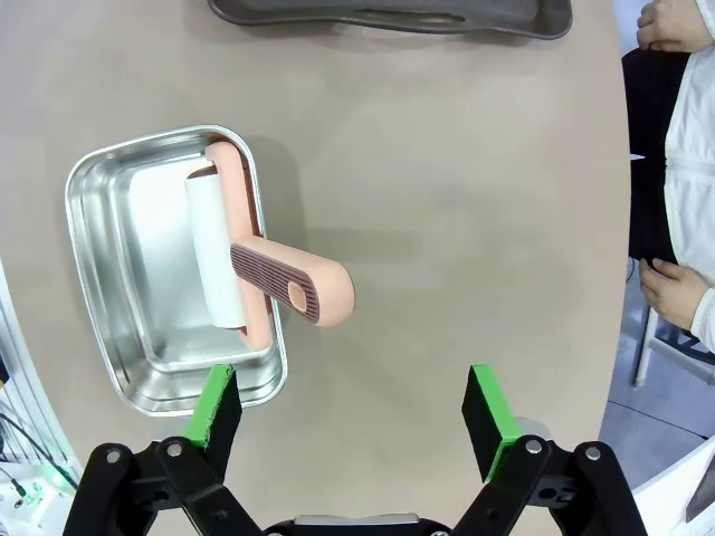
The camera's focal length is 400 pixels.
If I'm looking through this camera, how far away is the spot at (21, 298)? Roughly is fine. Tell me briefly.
From the lens, the spot at (21, 298) is about 26 cm away.
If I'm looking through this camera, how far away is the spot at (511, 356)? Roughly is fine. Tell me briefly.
From the lens, the spot at (511, 356) is about 36 cm away.
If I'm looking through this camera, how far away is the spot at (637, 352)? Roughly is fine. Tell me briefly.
From the lens, the spot at (637, 352) is about 154 cm away.
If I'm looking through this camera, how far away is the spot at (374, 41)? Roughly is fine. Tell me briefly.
From the lens, the spot at (374, 41) is about 27 cm away.
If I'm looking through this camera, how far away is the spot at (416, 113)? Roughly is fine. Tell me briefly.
From the lens, the spot at (416, 113) is about 29 cm away.
